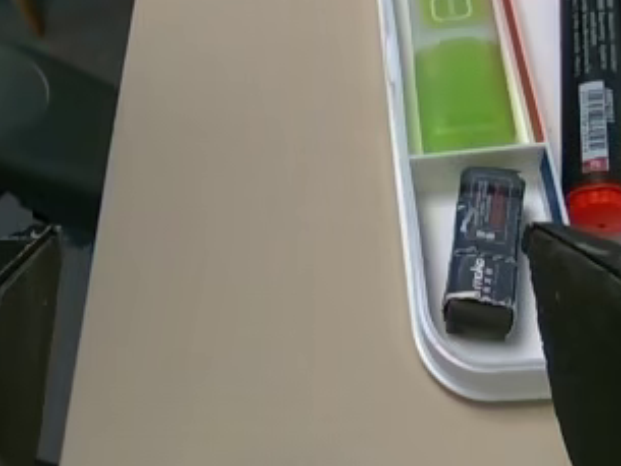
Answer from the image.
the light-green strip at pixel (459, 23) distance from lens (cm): 24
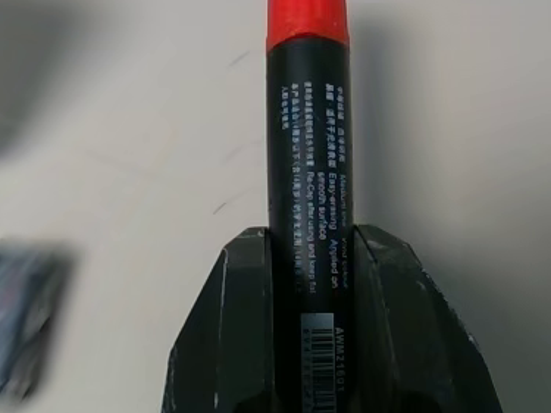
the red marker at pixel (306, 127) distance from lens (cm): 11
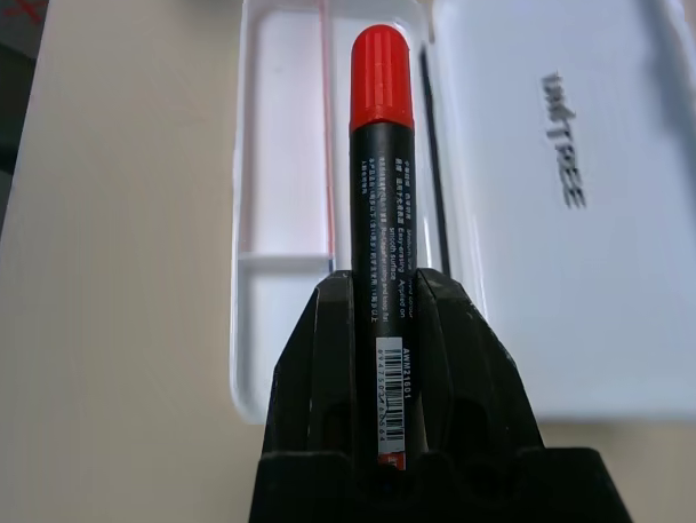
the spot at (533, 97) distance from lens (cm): 17
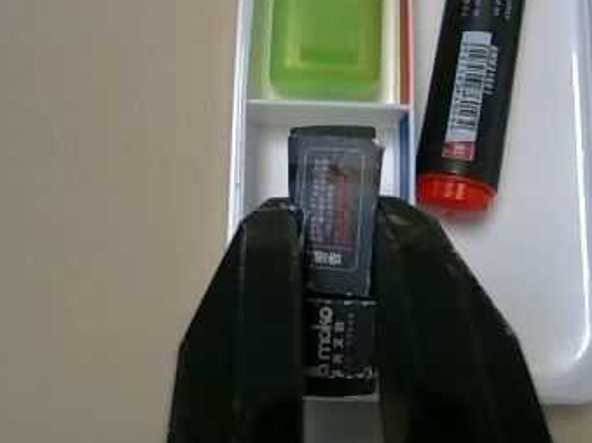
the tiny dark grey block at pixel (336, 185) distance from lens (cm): 11
